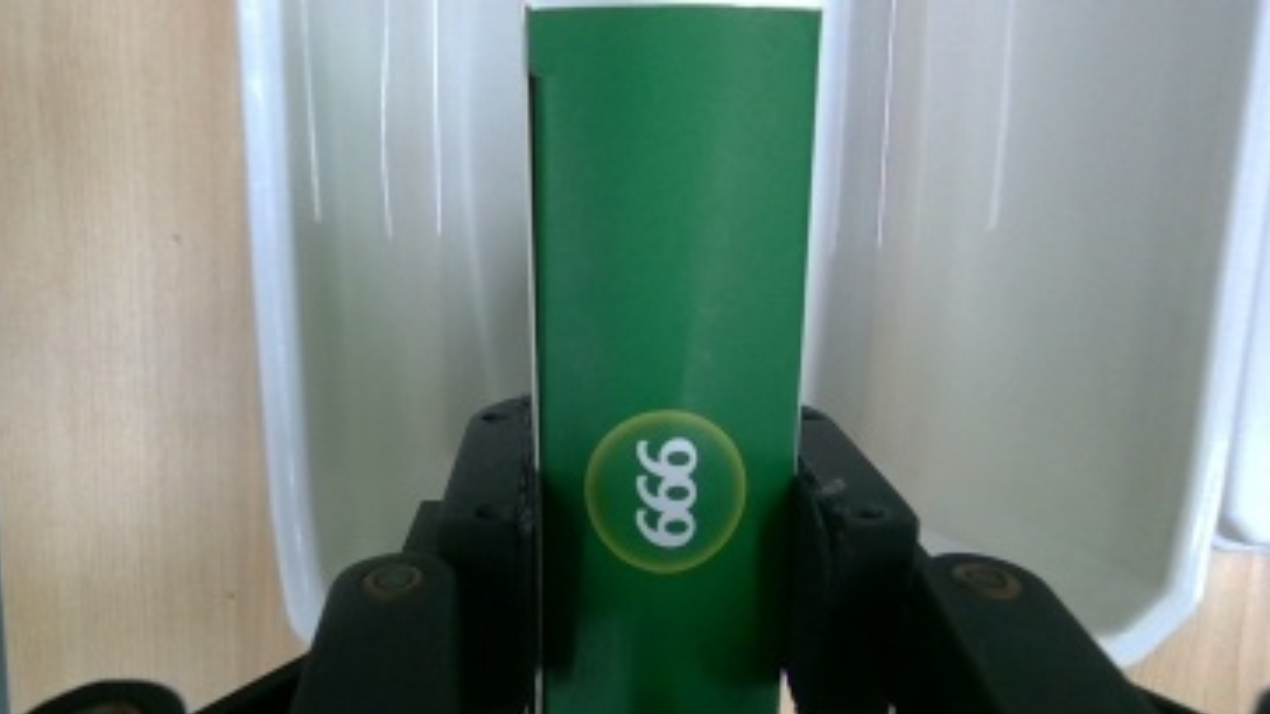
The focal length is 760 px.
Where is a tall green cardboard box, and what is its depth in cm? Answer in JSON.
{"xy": [673, 82], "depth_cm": 7.2}
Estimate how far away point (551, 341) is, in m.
0.079
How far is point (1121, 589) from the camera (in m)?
0.156
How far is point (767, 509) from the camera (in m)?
0.082
